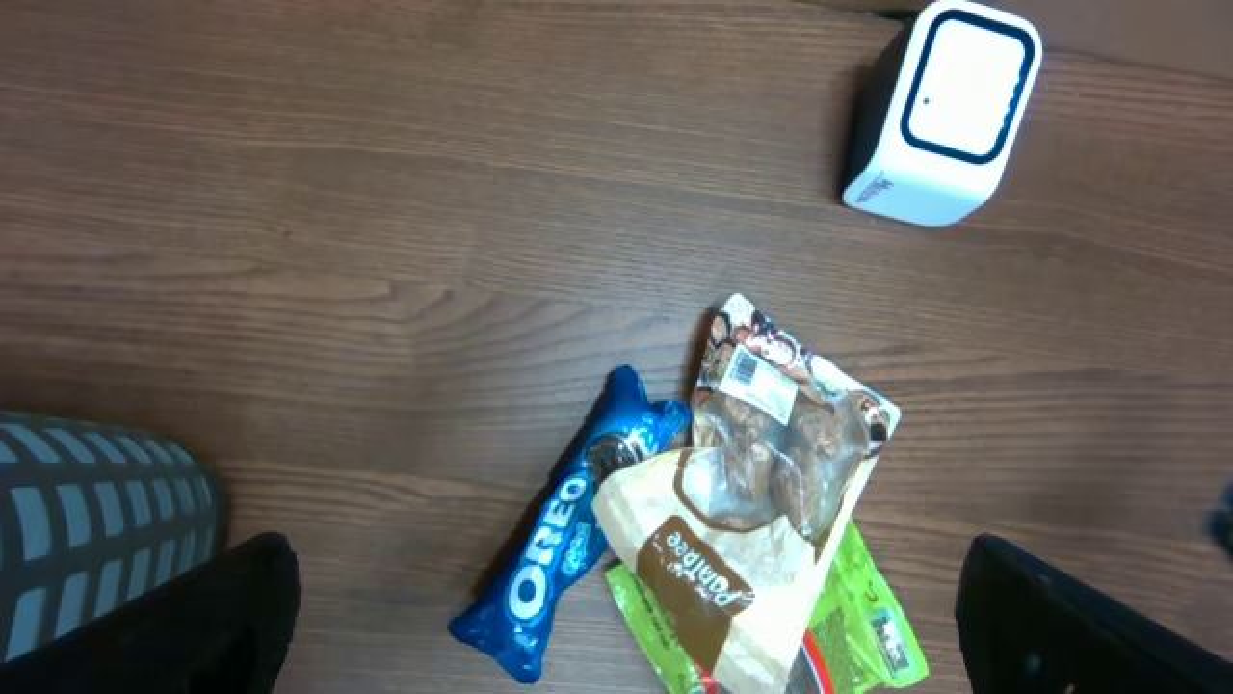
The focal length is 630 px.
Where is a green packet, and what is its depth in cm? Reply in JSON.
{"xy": [858, 654], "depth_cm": 40.3}
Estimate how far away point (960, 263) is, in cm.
47.0
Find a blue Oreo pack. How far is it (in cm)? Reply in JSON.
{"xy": [636, 425], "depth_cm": 38.8}
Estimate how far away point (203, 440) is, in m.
0.39
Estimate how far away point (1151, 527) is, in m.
0.47
